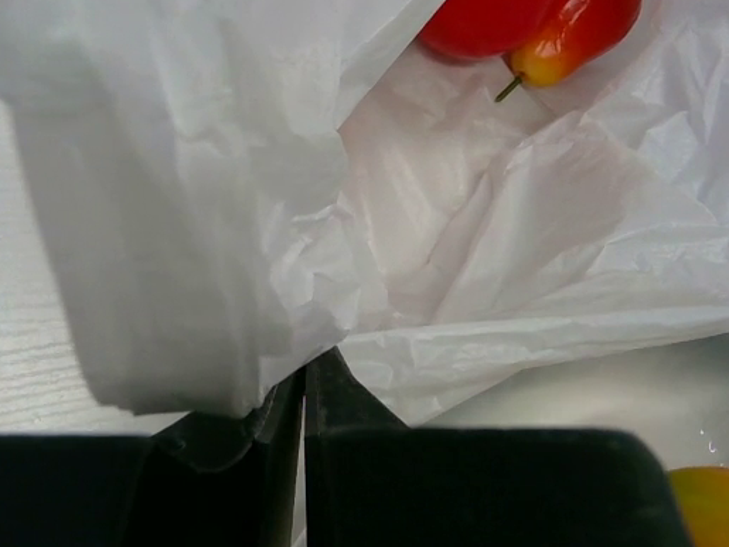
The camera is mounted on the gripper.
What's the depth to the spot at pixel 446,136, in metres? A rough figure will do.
Looks like 0.31 metres.

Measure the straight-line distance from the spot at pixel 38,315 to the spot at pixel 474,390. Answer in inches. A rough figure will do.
approx 7 inches

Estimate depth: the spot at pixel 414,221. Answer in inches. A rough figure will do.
Its depth is about 11 inches.

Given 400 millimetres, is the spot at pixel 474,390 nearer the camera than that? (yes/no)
Yes.

